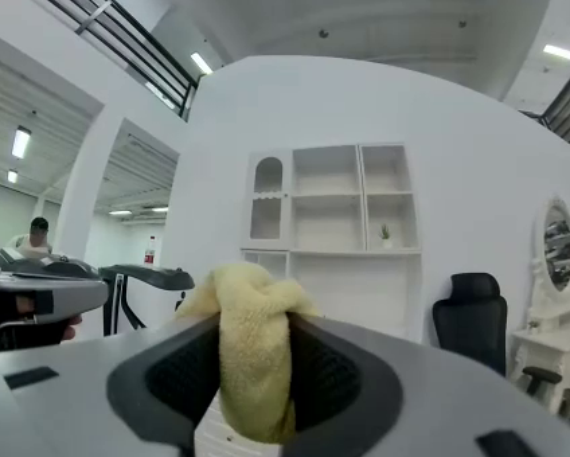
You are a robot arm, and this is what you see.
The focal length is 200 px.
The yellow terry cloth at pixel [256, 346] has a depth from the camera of 8.9 cm.
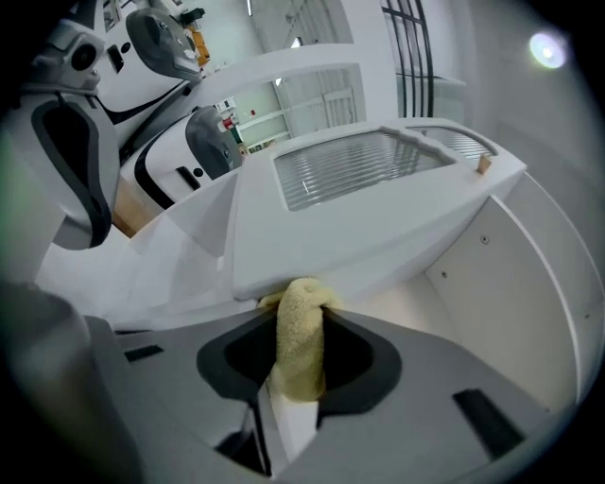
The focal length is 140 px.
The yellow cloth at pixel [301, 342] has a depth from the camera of 8.0 cm.
